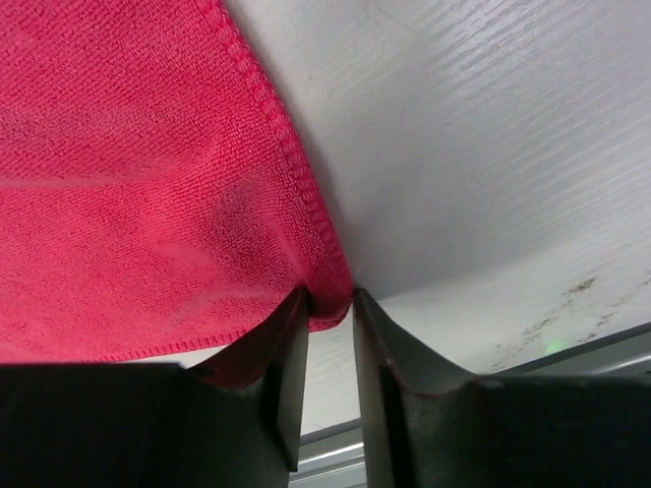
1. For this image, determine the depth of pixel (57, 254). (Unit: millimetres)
150 millimetres
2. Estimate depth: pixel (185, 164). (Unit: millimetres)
120 millimetres
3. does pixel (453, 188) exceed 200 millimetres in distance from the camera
no
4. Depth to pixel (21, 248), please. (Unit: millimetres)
149 millimetres
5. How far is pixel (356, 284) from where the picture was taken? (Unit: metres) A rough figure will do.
0.15 metres
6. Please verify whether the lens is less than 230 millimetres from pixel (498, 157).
yes
